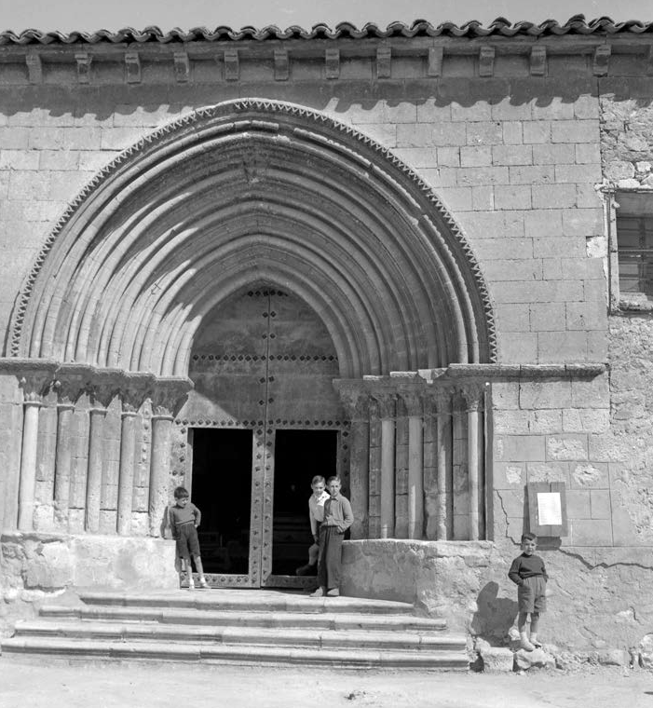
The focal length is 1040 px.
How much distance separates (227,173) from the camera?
11246 mm

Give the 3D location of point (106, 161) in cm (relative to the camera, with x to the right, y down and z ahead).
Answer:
(-233, -204, 1096)

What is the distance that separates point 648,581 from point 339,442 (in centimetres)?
361

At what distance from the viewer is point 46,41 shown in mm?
10739

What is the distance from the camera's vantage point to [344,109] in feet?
36.0

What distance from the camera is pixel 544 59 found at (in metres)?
10.7

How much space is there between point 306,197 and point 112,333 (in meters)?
2.56

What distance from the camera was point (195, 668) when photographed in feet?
29.8

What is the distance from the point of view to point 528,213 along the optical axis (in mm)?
10601

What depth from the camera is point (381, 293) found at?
36.2ft

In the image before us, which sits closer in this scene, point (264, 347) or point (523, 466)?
point (523, 466)

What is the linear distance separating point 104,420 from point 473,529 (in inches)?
157

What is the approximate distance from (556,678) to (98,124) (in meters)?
7.21

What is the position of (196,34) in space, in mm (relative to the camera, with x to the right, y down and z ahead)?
(-1349, -3299, 10671)

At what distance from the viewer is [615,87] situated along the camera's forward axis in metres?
10.8

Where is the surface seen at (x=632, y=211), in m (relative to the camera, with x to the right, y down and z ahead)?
(3.17, -1.47, 10.75)

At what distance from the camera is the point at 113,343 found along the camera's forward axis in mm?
11005

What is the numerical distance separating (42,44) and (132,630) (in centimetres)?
603

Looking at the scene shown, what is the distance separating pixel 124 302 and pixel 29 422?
1.62 m

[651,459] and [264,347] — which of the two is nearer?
[651,459]

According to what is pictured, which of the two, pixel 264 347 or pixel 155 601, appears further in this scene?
pixel 264 347
